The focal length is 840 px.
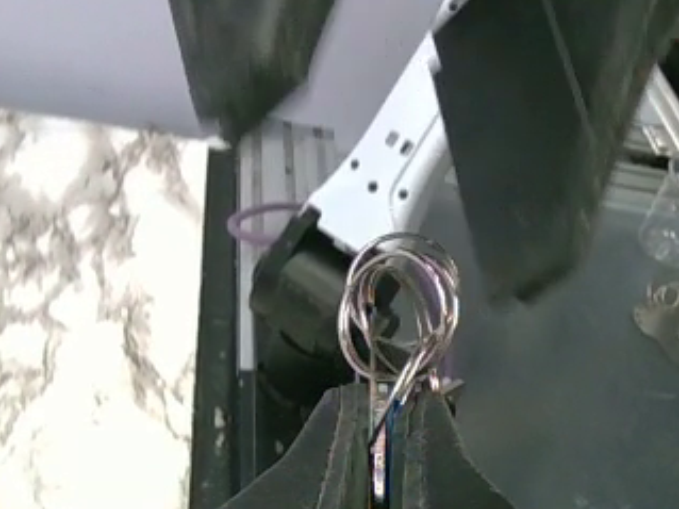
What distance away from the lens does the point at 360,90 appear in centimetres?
80.3

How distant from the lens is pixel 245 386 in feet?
1.951

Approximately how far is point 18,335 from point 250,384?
15.7 centimetres

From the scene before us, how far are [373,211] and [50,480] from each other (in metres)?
0.251

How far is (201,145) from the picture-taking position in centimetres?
77.1

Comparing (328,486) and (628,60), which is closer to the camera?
(328,486)

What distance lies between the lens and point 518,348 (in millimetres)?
686

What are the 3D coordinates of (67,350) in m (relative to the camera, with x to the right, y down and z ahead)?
(-0.182, 0.065, 0.579)

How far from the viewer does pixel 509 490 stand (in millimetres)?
580

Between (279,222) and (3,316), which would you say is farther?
(279,222)

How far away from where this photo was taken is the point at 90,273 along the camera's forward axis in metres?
0.633

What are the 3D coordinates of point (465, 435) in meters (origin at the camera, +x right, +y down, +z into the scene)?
(0.093, 0.134, 0.607)

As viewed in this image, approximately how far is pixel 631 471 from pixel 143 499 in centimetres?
36.1

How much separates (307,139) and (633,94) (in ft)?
2.286

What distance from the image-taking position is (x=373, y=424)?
131 mm

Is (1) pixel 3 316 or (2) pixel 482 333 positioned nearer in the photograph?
(1) pixel 3 316

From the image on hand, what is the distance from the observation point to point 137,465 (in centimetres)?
53.0
